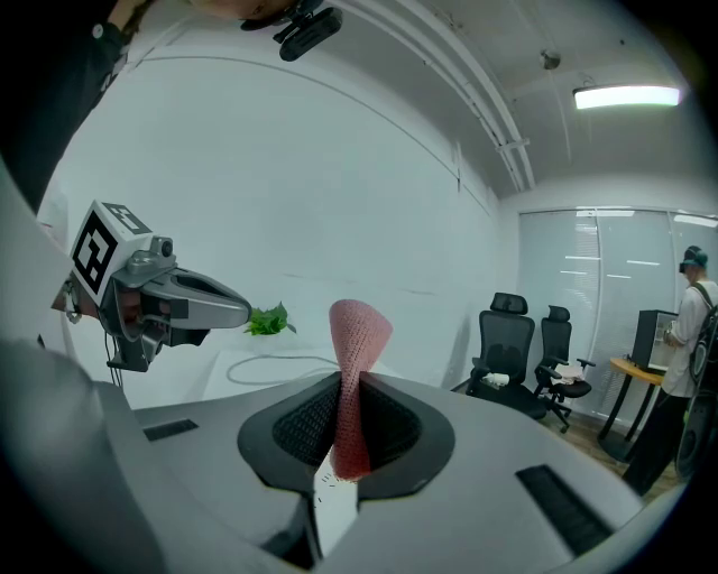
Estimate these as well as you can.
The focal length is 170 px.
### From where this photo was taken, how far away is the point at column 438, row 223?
Roughly 113.1 centimetres.

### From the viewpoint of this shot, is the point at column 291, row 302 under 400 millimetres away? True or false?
False.

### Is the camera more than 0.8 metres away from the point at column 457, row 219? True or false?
True.

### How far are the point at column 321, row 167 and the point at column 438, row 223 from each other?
Roughly 88.3 centimetres.

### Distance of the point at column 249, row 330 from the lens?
Roughly 50.8 centimetres.

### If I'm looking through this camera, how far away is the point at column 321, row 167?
Roughly 67.0 centimetres.

